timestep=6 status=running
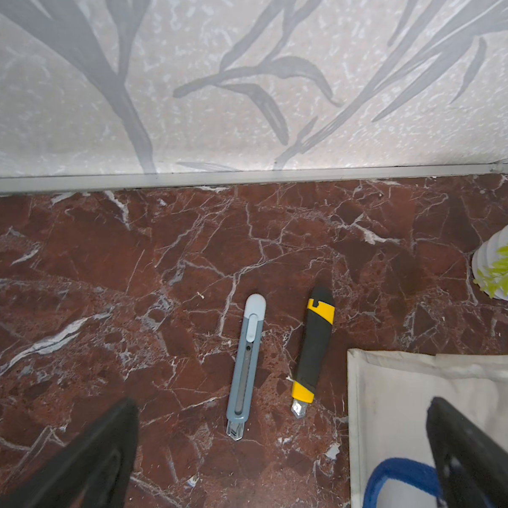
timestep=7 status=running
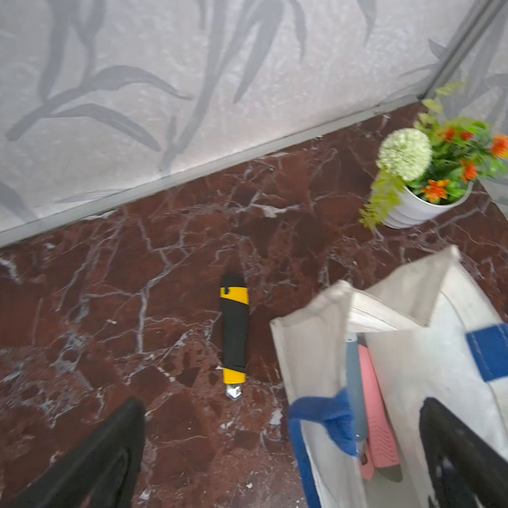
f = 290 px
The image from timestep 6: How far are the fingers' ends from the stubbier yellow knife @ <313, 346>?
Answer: 30 cm
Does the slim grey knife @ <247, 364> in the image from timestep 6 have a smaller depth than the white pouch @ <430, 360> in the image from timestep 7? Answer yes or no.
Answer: no
